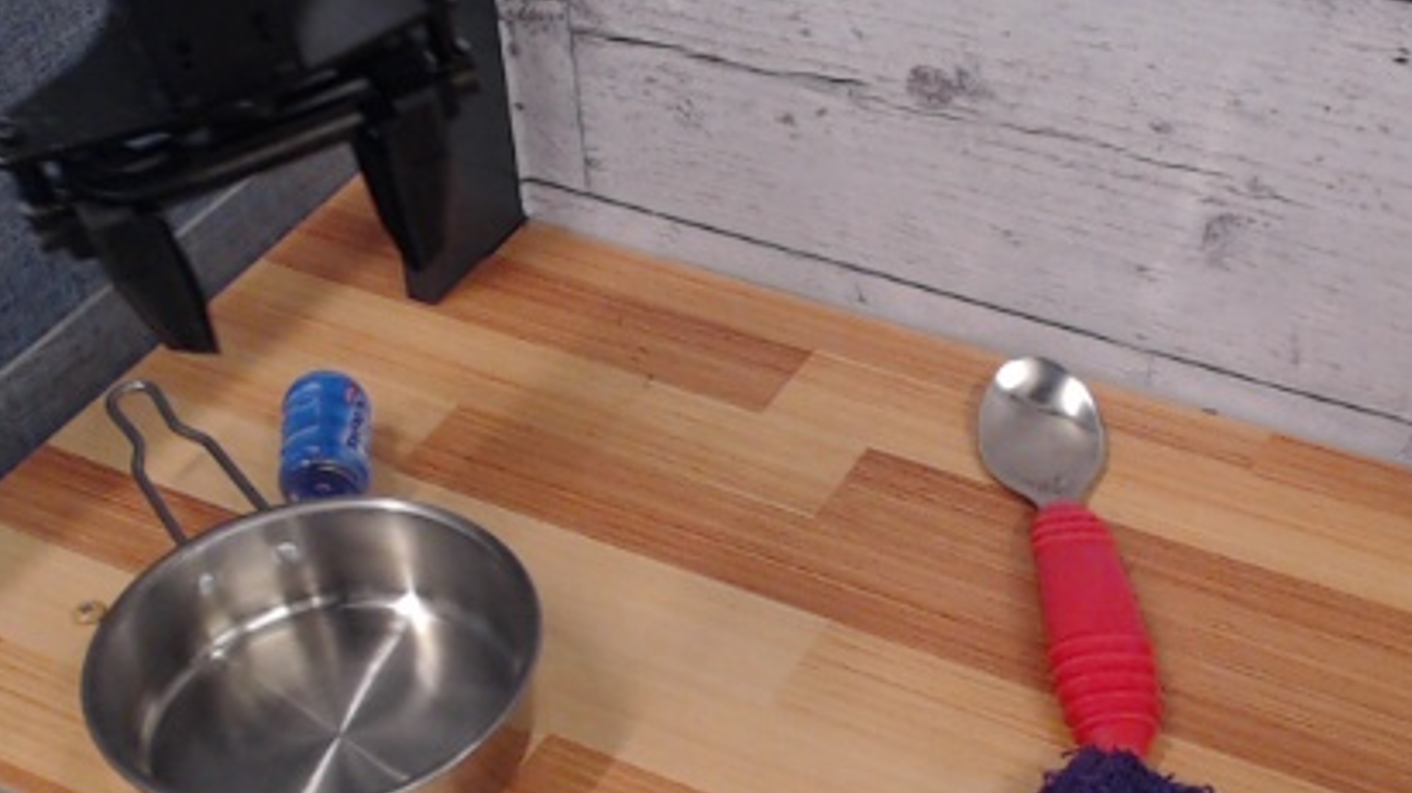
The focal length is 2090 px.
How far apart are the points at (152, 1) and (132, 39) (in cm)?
4.0
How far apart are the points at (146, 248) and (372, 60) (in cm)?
6.3
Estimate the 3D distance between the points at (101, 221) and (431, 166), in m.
0.072
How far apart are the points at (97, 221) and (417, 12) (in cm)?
8.0
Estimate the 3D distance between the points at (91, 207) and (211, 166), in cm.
2.8
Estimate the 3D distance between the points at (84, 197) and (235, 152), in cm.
3.3
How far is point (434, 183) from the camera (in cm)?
46.8
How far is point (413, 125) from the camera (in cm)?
45.1
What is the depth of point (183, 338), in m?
0.470
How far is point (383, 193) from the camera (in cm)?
48.6
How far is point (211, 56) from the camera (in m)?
0.417
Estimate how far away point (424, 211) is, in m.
0.473
